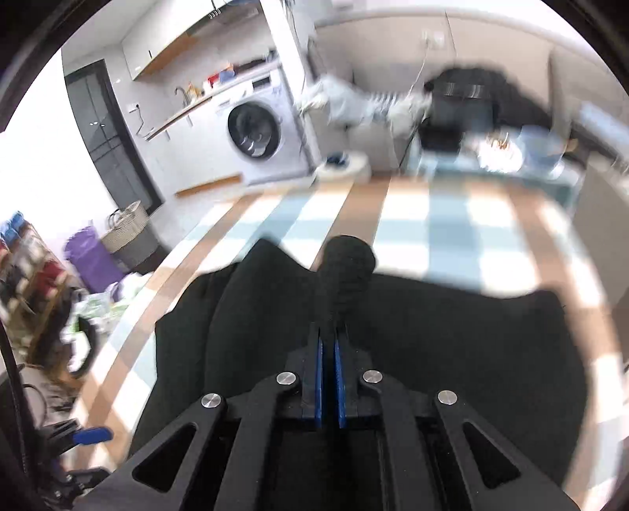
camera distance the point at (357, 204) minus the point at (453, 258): 12.6 cm
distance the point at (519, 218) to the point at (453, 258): 15.2 cm
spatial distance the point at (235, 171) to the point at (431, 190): 239.5 cm
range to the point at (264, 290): 23.0 cm
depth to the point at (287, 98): 152.7 cm
